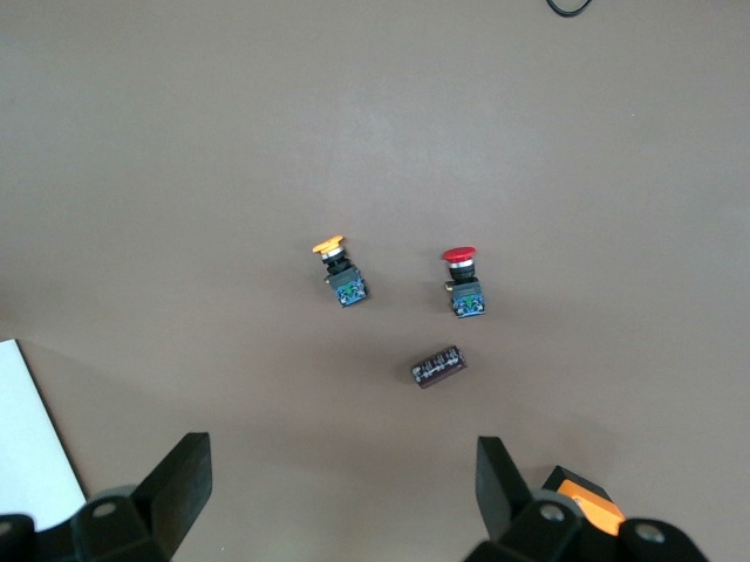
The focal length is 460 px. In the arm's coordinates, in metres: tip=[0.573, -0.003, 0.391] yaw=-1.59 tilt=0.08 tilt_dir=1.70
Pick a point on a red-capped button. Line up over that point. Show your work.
Red-capped button: at (457, 254)
Spot straight below the gripper: (391, 290)
Offset right in the image ≈ 0.078 m
Offset up in the image ≈ 0.044 m
Image right, in the arm's axes = (cos(yaw), sin(yaw)) = (cos(-1.59), sin(-1.59)) = (-0.019, -1.000)
Image up, in the arm's axes = (-sin(yaw), cos(yaw)) = (1.000, -0.019)
Move = offset right · image right + offset up · image up = 0.078 · (-0.019, -1.000) + 0.044 · (1.000, -0.019) = (0.043, -0.079) m
Target = tip + move = (0.573, -0.003) + (0.043, -0.079) = (0.616, -0.082) m
Length of the move = √(0.043² + (-0.079)²) = 0.090 m
Lined up before the move (within 0.02 m)? 0.090 ≥ 0.02, so no
